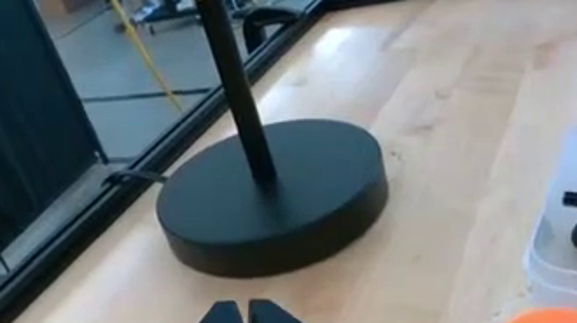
Tell me the distance from the camera to the spot at pixel <198, 161>. Use a full sentence.

The distance from the camera to the spot at pixel <198, 161> is 42.5 cm.

What depth does the camera see the spot at pixel <329, 41> at? Use a full sentence.

The picture puts the spot at pixel <329, 41> at a depth of 66.6 cm.

Can you tell if the spot at pixel <541, 313> is closer to the camera than the spot at pixel <254, 240>?

yes

Depth of the spot at pixel <166, 261> from the viewer? Use a full sentence.

The camera is separated from the spot at pixel <166, 261> by 37.1 cm.

So how far away from us is the spot at pixel <572, 250> in this picture? Use a full sentence.

The camera sees the spot at pixel <572, 250> at a depth of 28.8 cm.

Depth of the spot at pixel <354, 35> from the viewer? Use a full sentence.

The distance between the lens and the spot at pixel <354, 35> is 66.1 cm.

